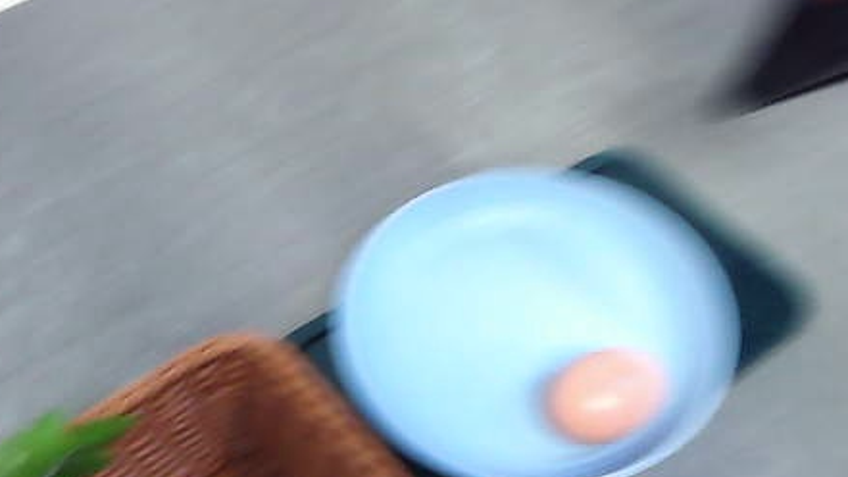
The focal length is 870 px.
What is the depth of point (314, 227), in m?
0.539
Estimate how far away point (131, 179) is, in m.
0.568
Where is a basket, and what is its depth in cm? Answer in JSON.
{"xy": [241, 445], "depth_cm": 43.9}
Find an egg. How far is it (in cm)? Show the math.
Pixel: (608, 393)
Opposite edges: (551, 422), (661, 367)
Size in pixels = √((661 − 551)² + (422 − 367)²) = 123 px
Actual size ≈ 6.4 cm
Depth = focal length × actual size / size in pixels = 870 × 6.4 / 123 = 45.3 cm
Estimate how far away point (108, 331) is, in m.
0.500
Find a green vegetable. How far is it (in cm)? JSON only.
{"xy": [45, 460], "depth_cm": 37.3}
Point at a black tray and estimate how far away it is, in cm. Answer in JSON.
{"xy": [772, 301], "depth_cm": 49.2}
